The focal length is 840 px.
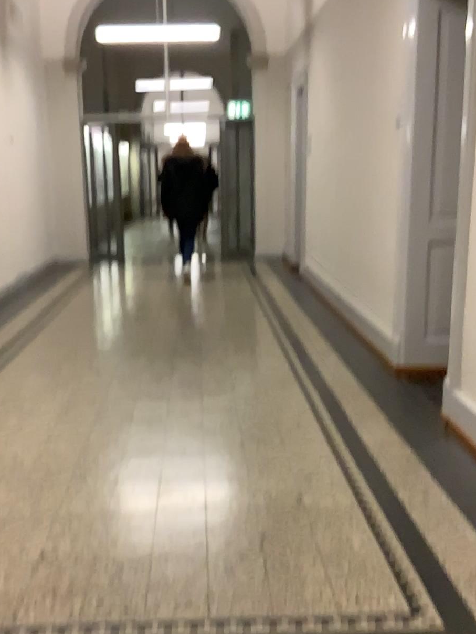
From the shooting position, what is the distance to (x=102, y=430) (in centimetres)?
440

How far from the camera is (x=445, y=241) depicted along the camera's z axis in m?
4.91

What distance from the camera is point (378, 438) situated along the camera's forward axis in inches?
163

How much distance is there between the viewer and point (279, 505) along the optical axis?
3.36 metres

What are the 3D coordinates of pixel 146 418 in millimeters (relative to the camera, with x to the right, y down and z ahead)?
(-508, 561, 4584)

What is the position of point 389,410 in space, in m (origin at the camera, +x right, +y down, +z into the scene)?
(0.83, 0.52, 4.59)

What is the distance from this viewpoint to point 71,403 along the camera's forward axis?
16.2ft

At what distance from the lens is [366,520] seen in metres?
3.19

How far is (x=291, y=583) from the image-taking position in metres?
2.71

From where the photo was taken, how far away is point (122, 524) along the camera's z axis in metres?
3.18

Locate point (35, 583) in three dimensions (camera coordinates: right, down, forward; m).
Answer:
(-0.67, 0.88, 2.72)

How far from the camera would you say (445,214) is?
484 cm
